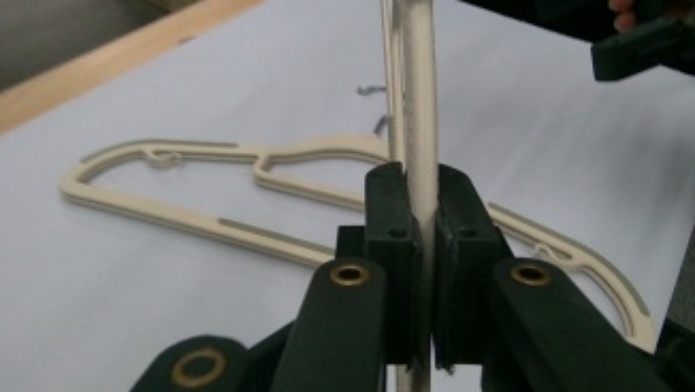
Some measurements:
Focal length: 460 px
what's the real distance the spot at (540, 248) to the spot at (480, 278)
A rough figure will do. Roughly 26 centimeters.
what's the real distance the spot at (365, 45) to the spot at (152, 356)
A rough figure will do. Roughly 36 centimeters.
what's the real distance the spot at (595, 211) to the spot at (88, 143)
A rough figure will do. Roughly 41 centimeters.
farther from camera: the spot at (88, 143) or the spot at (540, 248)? The spot at (88, 143).
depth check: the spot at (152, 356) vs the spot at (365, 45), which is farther The spot at (365, 45).
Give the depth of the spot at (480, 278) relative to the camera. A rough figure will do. Roughly 8 centimeters.
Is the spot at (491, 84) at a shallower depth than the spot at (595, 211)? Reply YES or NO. NO.
